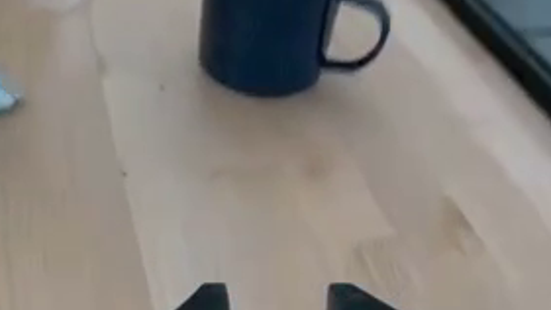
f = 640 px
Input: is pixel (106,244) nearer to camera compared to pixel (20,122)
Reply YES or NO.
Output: YES.
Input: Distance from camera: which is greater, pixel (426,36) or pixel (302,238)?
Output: Pixel (426,36).
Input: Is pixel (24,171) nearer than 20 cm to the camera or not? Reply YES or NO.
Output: NO.
